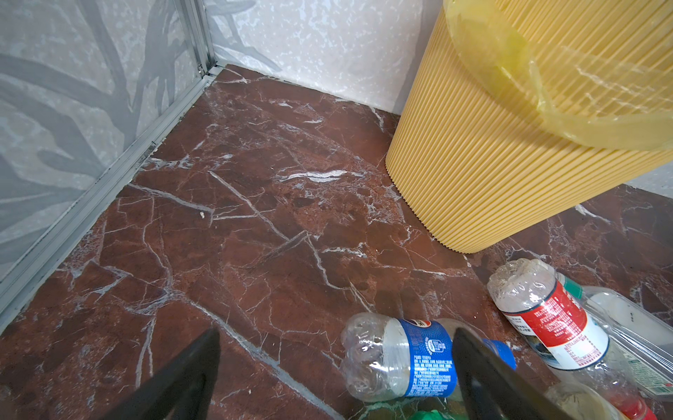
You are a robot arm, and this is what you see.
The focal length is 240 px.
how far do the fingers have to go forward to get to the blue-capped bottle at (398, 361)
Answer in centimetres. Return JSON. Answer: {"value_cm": 5.4}
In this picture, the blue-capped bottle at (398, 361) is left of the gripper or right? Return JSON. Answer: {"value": "right"}
